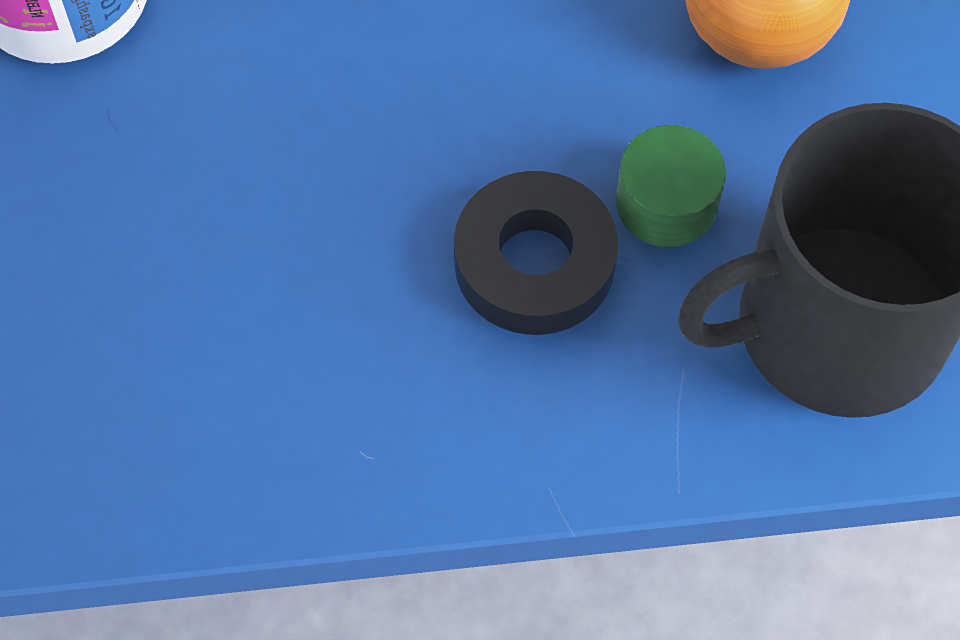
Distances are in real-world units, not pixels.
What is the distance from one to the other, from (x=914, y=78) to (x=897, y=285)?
111mm

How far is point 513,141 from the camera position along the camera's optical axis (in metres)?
0.827

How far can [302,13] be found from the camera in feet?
2.810

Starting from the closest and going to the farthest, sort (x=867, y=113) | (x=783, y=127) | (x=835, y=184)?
(x=867, y=113)
(x=835, y=184)
(x=783, y=127)

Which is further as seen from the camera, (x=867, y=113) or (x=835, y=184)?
(x=835, y=184)

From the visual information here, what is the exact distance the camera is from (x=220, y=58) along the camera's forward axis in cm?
84.6

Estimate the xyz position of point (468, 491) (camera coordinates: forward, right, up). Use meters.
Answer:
(0.754, -0.005, -0.071)

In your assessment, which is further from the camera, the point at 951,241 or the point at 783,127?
the point at 783,127

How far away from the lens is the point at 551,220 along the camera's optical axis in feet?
2.610

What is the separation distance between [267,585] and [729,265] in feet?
0.770

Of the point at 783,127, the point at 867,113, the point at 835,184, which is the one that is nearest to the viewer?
the point at 867,113

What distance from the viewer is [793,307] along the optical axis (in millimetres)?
712

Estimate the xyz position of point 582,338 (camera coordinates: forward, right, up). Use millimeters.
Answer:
(784, 44, -8)

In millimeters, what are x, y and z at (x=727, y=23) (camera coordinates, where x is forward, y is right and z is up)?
(800, 109, 130)

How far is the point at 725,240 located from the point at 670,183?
41 mm

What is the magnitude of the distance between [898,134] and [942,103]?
11.8cm

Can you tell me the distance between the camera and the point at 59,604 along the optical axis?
0.753 m

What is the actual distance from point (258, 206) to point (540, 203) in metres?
0.127

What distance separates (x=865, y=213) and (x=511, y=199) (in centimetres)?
15.3

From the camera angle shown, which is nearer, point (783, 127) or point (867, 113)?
point (867, 113)

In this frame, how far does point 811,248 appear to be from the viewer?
799mm

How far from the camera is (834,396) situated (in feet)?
2.468

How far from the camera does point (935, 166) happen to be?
736 mm
